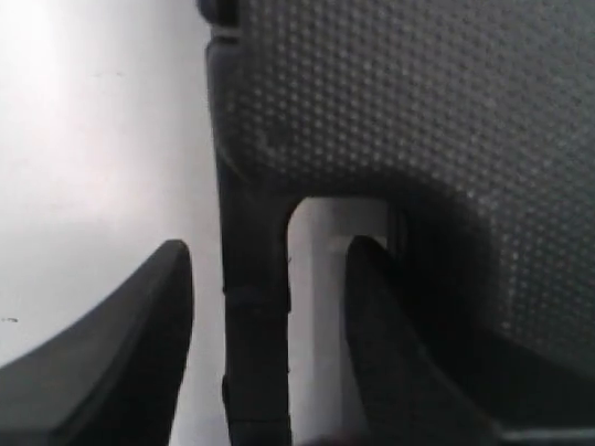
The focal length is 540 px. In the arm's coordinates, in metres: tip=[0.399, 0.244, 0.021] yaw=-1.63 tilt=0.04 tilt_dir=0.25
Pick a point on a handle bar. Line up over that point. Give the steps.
Handle bar: at (253, 282)
Where the gripper would land: (267, 307)
Gap right in the image ≈ -0.003 m
Gap up in the image ≈ 0.007 m
Image right, in the arm's axes = (cos(yaw), sin(yaw)) = (cos(-1.63), sin(-1.63)) = (-0.059, -0.998)
Image up, in the arm's axes = (-sin(yaw), cos(yaw)) = (0.998, -0.059)
Move = gap right × image right + gap up × image up = -0.003 × (-0.059, -0.998) + 0.007 × (0.998, -0.059) = (0.007, 0.003) m
Goal = tip + move = (0.399, 0.244) + (0.007, 0.003) = (0.406, 0.247) m
Distance to move = √(0.007² + 0.003²) = 0.008 m
Lined up before moving (within 0.02 m)? 0.008 < 0.02, so yes
